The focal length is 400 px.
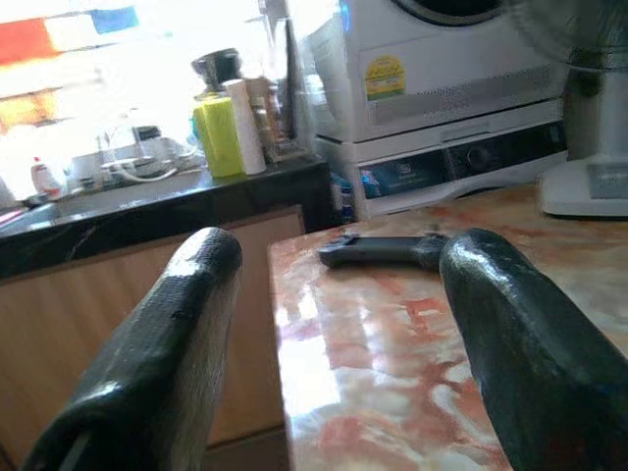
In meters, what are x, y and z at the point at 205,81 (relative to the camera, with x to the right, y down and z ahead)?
(-0.328, -0.457, 1.188)

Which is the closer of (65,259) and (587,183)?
(587,183)

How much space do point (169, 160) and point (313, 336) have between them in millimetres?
1200

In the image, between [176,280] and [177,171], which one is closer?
[176,280]

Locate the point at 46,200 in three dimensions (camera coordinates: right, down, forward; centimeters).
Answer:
(-96.5, -12.6, 143.1)

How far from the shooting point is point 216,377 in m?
0.08

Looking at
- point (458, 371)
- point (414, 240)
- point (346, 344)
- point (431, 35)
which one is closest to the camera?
point (458, 371)

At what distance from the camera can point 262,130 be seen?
108.3 cm

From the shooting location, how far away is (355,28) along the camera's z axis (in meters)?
0.81

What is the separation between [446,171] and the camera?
0.96 meters

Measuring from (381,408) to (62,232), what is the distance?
0.96 m

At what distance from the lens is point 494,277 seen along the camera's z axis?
0.08 meters

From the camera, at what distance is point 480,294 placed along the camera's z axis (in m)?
0.08

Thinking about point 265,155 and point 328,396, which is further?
point 265,155

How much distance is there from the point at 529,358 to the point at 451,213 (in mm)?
757

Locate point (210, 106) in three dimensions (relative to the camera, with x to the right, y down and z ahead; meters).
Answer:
(-0.276, -0.338, 1.047)

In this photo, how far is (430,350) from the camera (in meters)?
0.41

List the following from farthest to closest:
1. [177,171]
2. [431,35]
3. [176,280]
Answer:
[177,171]
[431,35]
[176,280]

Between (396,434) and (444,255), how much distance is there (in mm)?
274

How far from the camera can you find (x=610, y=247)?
54.9 cm

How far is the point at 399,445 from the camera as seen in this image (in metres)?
0.31

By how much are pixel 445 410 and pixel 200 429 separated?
319mm
